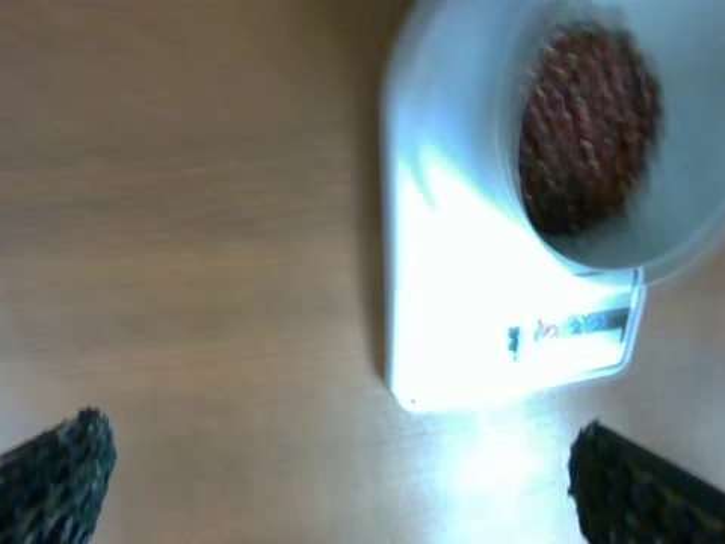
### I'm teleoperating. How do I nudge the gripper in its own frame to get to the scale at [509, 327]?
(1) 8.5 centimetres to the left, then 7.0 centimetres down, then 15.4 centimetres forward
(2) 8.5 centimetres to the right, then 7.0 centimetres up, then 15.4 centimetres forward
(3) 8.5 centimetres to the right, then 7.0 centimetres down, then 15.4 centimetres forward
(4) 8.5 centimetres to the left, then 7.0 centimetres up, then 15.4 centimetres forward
3

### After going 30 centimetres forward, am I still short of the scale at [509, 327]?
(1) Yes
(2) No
2

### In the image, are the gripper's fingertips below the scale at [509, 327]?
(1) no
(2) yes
2

